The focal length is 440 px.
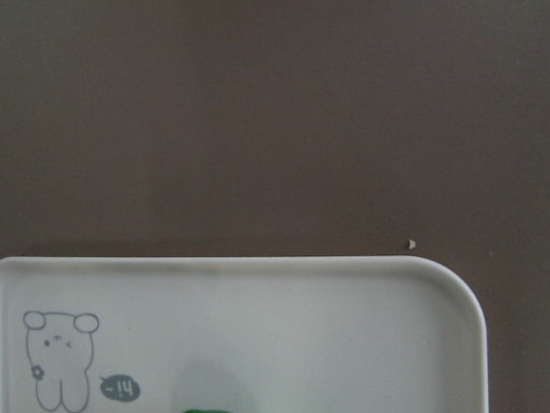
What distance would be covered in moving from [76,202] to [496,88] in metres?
0.25

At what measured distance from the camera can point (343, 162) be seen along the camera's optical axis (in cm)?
22.8

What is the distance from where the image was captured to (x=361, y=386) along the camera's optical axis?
222 mm

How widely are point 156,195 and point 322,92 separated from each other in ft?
0.37

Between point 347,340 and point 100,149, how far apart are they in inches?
7.35

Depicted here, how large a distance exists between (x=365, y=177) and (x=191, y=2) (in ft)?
0.48

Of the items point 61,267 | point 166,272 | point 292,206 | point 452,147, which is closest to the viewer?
point 452,147

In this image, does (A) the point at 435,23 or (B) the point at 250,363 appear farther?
(B) the point at 250,363

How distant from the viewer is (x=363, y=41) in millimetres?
226

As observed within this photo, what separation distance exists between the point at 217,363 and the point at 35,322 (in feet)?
0.42

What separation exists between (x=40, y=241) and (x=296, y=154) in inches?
7.09

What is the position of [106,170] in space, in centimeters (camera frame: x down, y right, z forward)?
(-2.2, -10.5, 27.6)

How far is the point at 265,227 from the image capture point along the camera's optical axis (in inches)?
9.50

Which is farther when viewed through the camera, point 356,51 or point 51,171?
point 51,171

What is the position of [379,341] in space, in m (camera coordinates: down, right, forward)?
(0.067, 0.052, 0.220)

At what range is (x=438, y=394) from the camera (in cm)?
21.1

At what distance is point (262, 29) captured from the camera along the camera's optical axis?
24.4 cm

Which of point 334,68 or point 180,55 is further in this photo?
point 180,55

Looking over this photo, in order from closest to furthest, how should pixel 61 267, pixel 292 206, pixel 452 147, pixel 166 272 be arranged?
1. pixel 452 147
2. pixel 292 206
3. pixel 166 272
4. pixel 61 267

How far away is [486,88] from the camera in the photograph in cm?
20.7

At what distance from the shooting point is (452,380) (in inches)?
8.21

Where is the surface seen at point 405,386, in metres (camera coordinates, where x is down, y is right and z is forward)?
(0.089, 0.064, 0.216)

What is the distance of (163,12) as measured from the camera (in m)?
0.26
